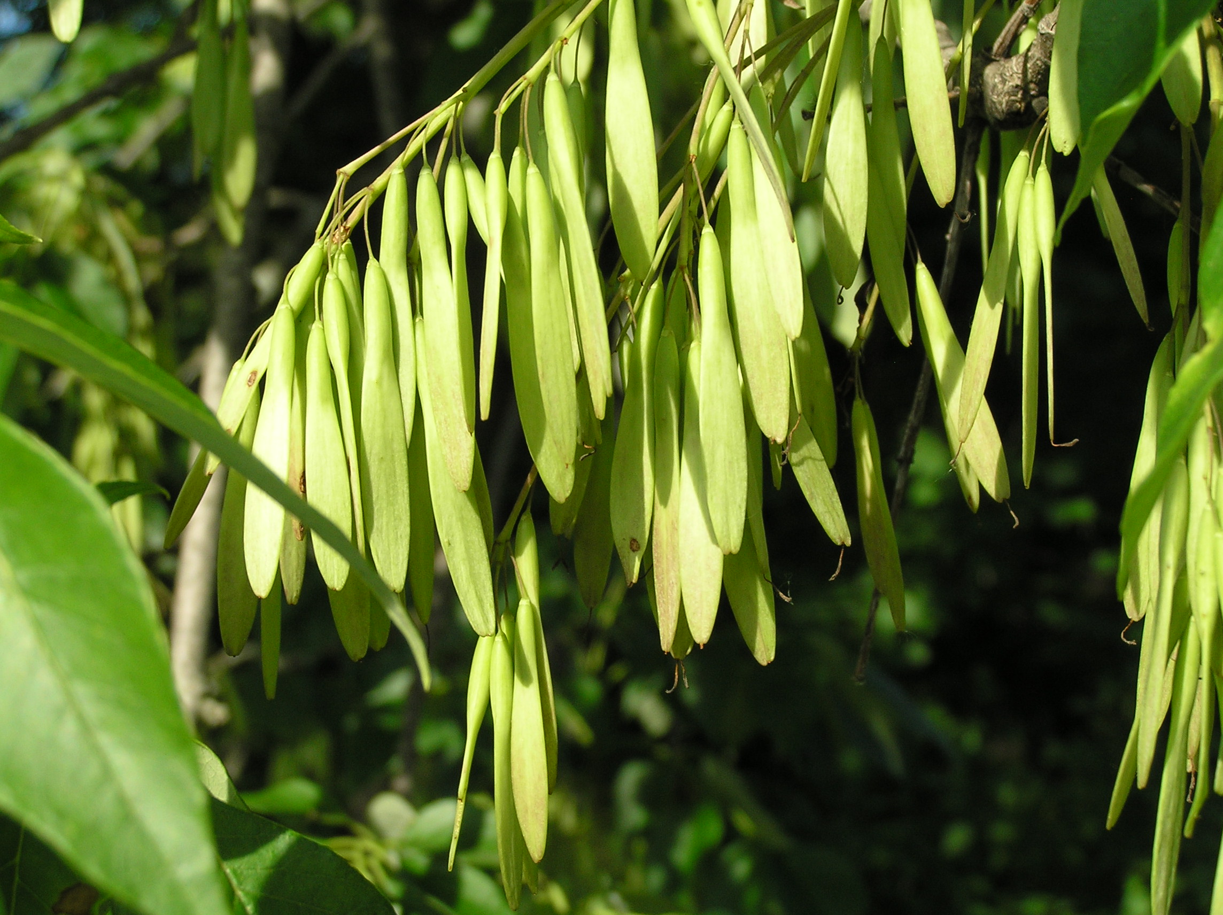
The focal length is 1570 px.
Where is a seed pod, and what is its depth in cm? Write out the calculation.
Position in the image: (526, 345)
Opposite edges: (514, 152), (555, 499)
Size in pixels = sqrt((555 - 514)^2 + (499 - 152)^2) = 349 px
True size: about 3.8 cm
Distance from the camera = focal length * true size / size in pixels = 1570 * 3.8 / 349 = 17.1 cm
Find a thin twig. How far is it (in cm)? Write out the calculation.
Position in the image: (927, 371)
Opposite edges: (859, 679), (976, 121)
Size in pixels = sqrt((976 - 859)^2 + (679 - 121)^2) = 570 px
True size: about 7.6 cm
Distance from the camera = focal length * true size / size in pixels = 1570 * 7.6 / 570 = 20.9 cm
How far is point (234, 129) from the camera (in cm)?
27.0
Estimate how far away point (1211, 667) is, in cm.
16.6
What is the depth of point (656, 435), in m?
0.17
